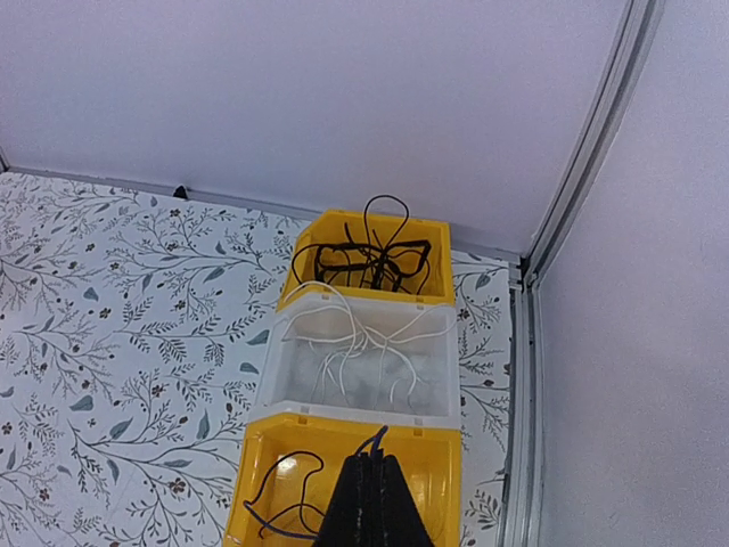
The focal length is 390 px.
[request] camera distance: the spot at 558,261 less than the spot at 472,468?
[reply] No
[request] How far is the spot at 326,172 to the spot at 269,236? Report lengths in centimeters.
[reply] Roughly 11.8 cm.
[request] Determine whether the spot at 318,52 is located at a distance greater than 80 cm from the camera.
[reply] No
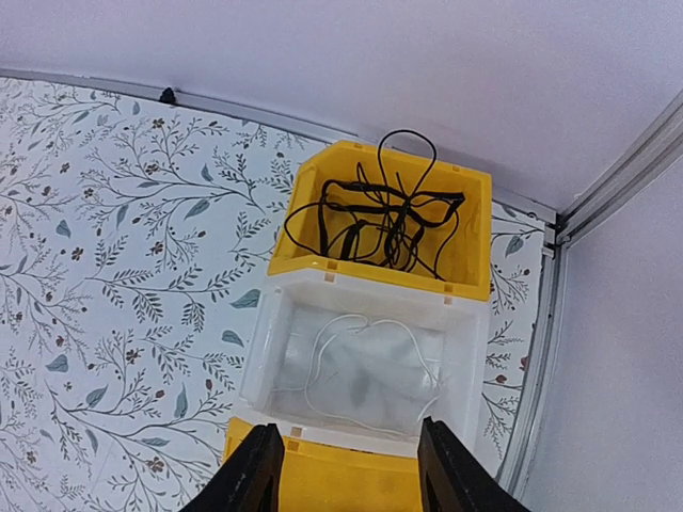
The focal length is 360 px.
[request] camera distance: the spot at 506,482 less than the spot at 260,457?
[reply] No
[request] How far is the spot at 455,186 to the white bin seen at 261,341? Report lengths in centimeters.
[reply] Roughly 21.4 cm.
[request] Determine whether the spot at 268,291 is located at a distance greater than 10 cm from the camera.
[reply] Yes
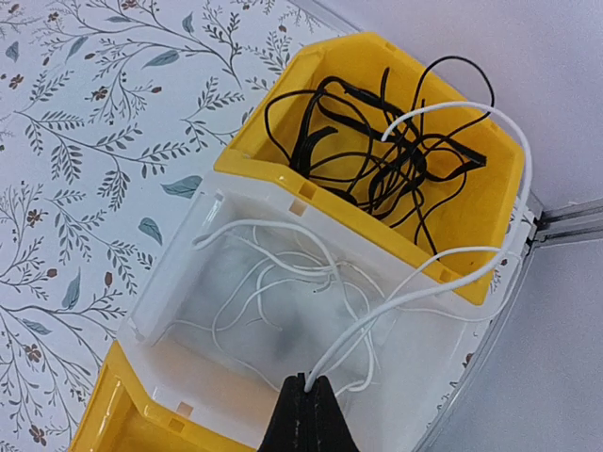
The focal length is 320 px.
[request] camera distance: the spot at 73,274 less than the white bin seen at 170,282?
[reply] No
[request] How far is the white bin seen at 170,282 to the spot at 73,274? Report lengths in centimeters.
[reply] Roughly 9.8 cm.
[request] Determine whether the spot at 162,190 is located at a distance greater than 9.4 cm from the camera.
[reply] Yes
